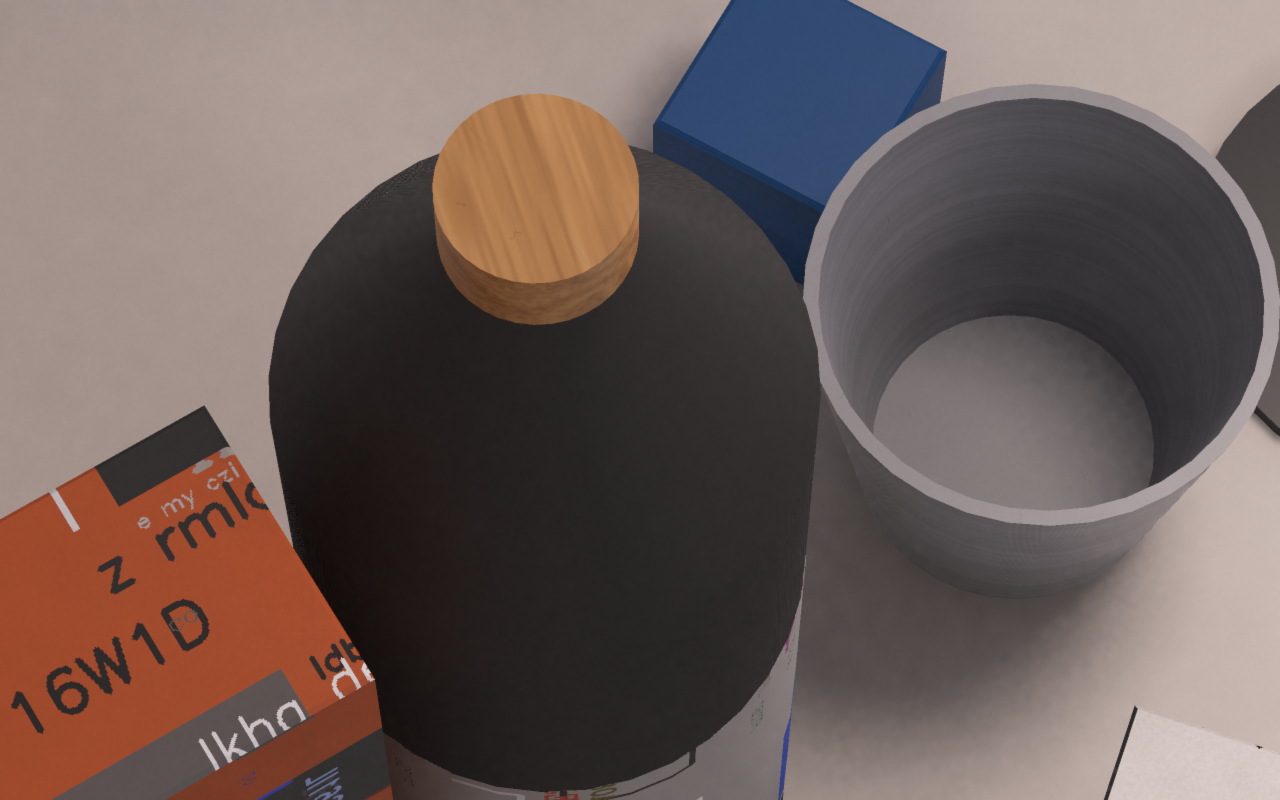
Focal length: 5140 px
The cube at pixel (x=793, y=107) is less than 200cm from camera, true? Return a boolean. true
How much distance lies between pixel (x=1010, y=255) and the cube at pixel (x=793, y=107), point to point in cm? 5.4cm
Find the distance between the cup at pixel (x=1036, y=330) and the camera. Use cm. 106.8cm
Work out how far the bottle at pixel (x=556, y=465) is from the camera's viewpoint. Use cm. 77.8cm
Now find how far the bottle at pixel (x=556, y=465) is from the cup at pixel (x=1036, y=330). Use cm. 30.6cm
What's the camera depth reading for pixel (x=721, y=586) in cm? 80.6cm
